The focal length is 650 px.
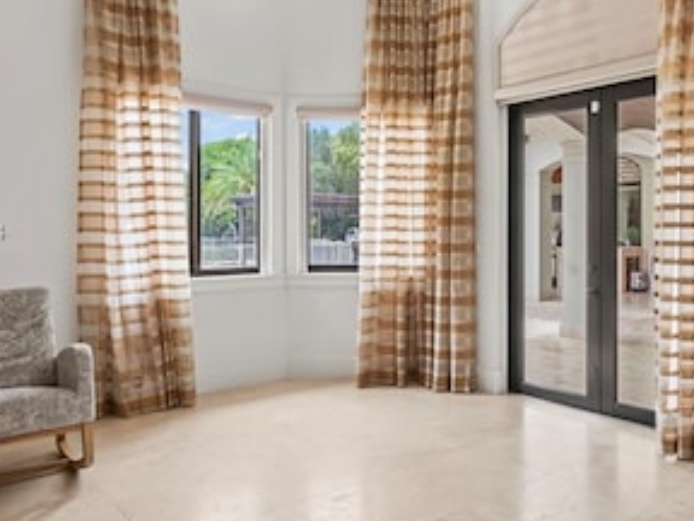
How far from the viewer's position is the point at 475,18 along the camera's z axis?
4.96 metres

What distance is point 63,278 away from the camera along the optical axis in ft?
15.9

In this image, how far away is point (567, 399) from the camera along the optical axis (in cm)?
449

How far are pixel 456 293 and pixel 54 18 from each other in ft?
10.9

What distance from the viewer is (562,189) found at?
14.8ft

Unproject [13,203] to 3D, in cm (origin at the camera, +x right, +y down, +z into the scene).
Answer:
(-206, -38, 465)

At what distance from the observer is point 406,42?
5.25 meters

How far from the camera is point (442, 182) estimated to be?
505 cm

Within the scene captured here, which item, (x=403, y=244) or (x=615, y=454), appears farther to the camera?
(x=403, y=244)

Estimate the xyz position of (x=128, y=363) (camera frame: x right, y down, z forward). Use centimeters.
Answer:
(-141, 69, 483)

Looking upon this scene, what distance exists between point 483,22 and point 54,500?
13.4 ft

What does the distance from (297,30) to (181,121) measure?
1.27 metres

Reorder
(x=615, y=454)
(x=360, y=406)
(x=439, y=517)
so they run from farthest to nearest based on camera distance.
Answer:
(x=360, y=406)
(x=615, y=454)
(x=439, y=517)

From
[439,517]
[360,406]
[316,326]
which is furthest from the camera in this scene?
[316,326]

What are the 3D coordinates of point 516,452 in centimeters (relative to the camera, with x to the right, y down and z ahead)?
(98, 108, 362)

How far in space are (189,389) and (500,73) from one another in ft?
10.6

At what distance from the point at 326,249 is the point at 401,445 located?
2328 mm

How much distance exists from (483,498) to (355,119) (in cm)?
354

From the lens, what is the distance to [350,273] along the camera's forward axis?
5679mm

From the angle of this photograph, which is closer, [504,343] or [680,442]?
[680,442]

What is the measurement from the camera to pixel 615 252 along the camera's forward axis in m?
4.09

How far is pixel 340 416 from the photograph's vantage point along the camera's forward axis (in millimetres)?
4547

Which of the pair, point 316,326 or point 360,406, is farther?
point 316,326
